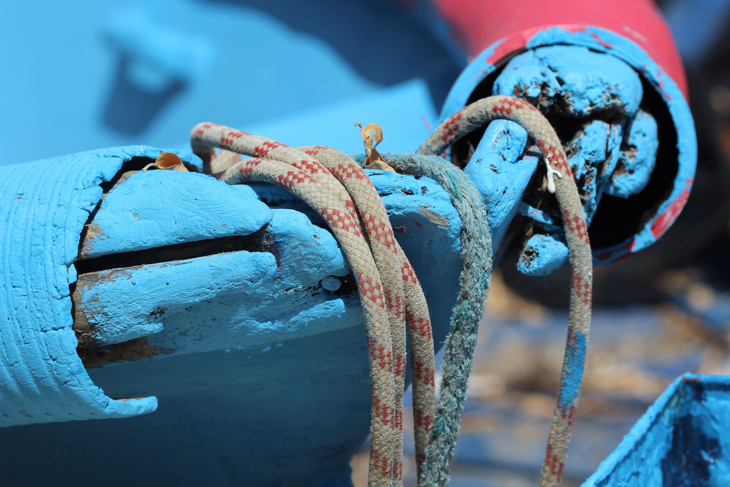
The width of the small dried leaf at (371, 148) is 1.1 centimetres.
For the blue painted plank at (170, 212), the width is 3.8 centimetres.
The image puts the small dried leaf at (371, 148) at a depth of 48.7 centimetres.
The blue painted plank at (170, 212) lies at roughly 43.3 centimetres from the camera.
